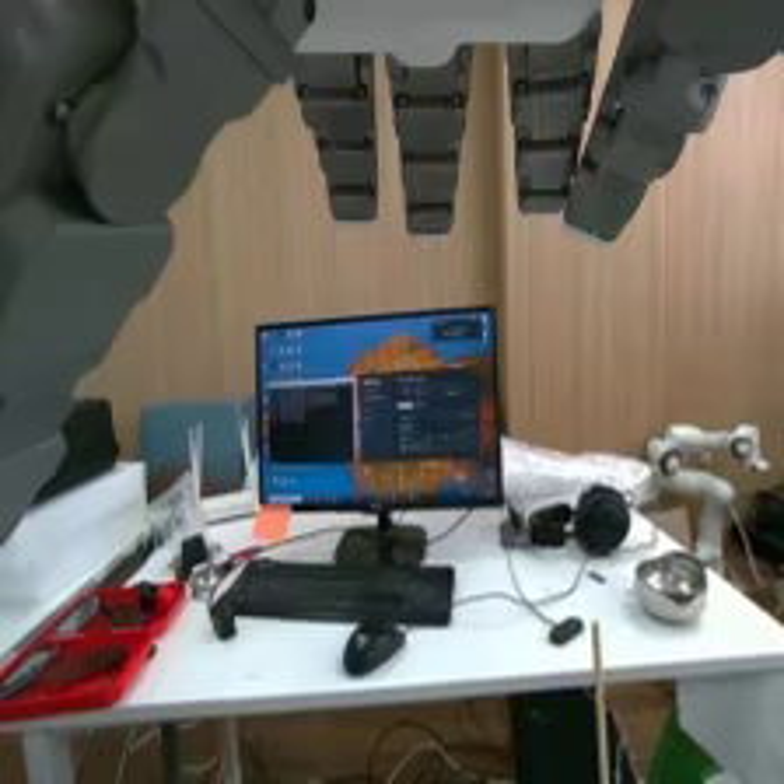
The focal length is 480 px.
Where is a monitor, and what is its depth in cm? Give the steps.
Location: (379, 414)
Edges: (261, 417), (498, 408)
Apparent span = √((498 − 261)² + (417 − 408)²) = 237 px
True span ≈ 53.3 cm
Depth = focal length × true span ÷ apparent span = 480 × 53.3 ÷ 237 = 107.9 cm
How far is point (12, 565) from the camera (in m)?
0.94
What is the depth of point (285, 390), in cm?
109.2
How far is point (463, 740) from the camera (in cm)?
162.1
